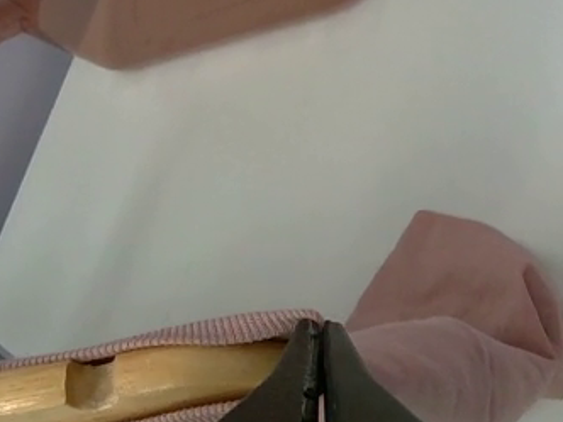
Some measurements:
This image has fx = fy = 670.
Let me know how far beyond the surface at (367, 233) the surface at (31, 121) sits along the viewing direction.
1. 313 millimeters
2. 654 millimeters
3. 149 millimeters
-> 1. 313 millimeters
What's the camera's distance to the surface at (363, 88)?
1. 271 millimeters
2. 151 millimeters
3. 487 millimeters
4. 84 millimeters
-> 3. 487 millimeters
Work out how far the surface at (89, 300) is from the camera's viewpoint.
1. 3568 millimeters
2. 610 millimeters
3. 1099 millimeters
4. 1980 millimeters
-> 2. 610 millimeters
Tell me which of the surface at (365, 155) and the surface at (33, 410) sits nearer to the lens.
1. the surface at (365, 155)
2. the surface at (33, 410)
-> 2. the surface at (33, 410)
Along the viewing direction, how far away is the surface at (161, 22)?
1. 190 millimeters
2. 322 millimeters
3. 930 millimeters
4. 547 millimeters
-> 4. 547 millimeters
Calculate the distance from the surface at (365, 155) to the surface at (363, 88).
1. 53 millimeters
2. 32 millimeters
3. 85 millimeters
-> 1. 53 millimeters
